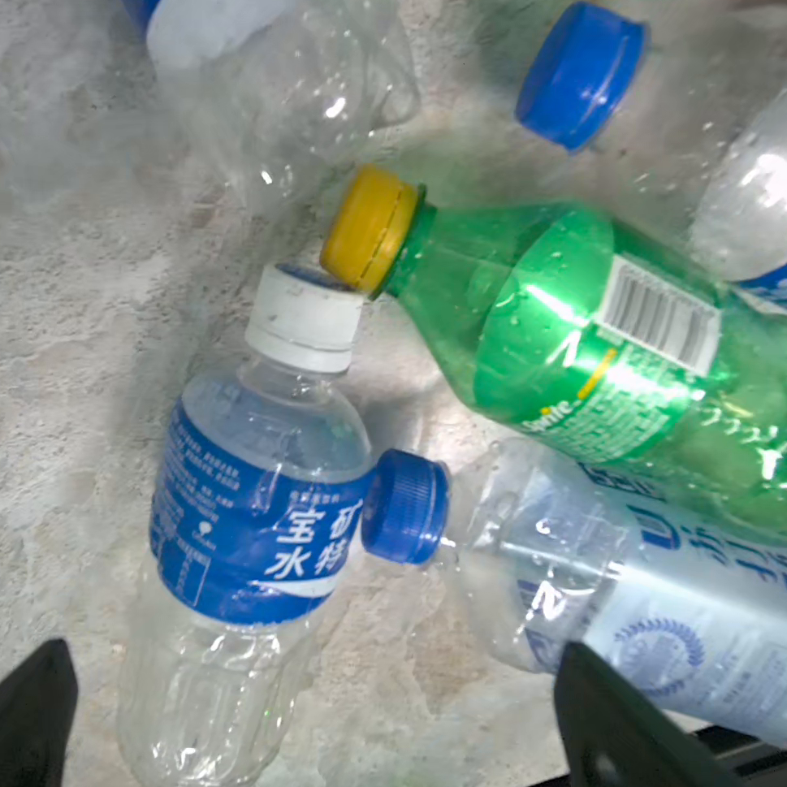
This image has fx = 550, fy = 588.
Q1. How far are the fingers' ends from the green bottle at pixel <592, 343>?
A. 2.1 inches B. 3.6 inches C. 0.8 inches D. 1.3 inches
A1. B

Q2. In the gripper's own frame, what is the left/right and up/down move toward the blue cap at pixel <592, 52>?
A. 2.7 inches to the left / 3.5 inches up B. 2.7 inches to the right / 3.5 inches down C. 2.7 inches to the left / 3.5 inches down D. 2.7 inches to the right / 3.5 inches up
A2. D

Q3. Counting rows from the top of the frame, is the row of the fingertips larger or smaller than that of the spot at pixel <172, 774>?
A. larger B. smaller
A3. B

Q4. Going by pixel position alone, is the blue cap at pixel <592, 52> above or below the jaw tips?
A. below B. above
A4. B

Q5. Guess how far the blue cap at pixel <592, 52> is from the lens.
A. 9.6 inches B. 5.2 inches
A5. B

